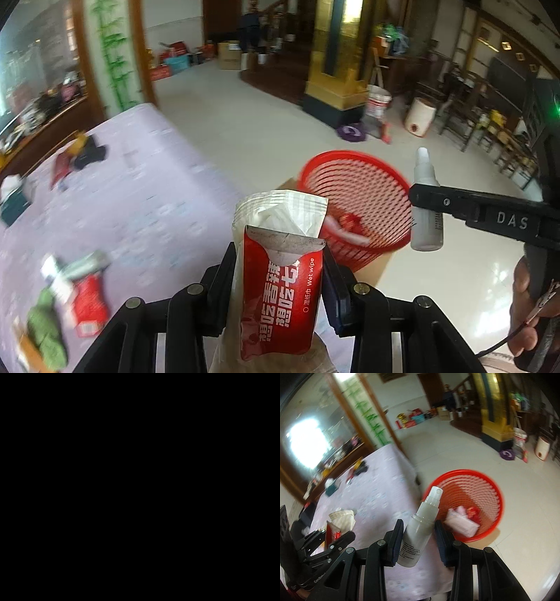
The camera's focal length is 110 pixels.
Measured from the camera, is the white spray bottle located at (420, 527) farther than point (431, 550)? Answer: no
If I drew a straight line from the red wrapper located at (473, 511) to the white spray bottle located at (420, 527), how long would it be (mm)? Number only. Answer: 314
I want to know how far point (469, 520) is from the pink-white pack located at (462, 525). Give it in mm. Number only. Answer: 30
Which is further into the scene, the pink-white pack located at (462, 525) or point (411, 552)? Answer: pink-white pack located at (462, 525)
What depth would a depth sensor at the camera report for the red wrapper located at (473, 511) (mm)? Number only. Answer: 347
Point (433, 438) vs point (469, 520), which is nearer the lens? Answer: point (469, 520)
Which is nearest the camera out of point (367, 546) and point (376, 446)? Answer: point (367, 546)
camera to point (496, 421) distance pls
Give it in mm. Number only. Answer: 965
